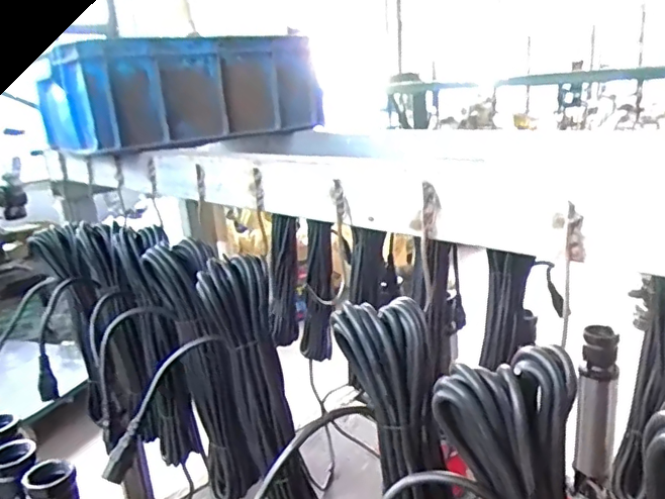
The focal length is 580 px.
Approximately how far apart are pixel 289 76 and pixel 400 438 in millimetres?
599

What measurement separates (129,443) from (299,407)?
35.38 inches

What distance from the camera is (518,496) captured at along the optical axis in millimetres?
375

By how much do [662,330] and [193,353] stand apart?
20.44 inches

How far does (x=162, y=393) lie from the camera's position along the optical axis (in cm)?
75.4

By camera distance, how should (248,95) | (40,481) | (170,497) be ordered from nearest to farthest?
(40,481) → (248,95) → (170,497)

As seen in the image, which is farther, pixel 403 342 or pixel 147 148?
pixel 147 148

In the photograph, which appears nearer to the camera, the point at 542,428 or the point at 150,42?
the point at 542,428

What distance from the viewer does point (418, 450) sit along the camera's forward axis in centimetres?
46.2

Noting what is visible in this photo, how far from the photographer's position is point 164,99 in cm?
80.4

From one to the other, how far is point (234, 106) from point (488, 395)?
2.094 feet

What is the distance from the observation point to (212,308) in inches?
23.63

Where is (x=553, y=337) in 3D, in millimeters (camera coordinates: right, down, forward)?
(386, 155, 1013)

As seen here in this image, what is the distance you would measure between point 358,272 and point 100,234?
412mm

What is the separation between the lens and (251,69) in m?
0.85

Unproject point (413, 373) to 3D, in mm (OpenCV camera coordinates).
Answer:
(62, 95, 443)

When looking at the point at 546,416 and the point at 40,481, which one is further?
the point at 40,481

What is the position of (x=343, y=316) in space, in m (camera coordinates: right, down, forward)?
(0.008, 0.052, 0.445)

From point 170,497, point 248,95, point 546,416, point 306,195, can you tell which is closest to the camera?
point 546,416

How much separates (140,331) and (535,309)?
25.74 inches

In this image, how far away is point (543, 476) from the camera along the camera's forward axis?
36.5 centimetres

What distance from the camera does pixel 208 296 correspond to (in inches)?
23.24

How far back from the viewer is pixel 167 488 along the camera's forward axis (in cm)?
126.7
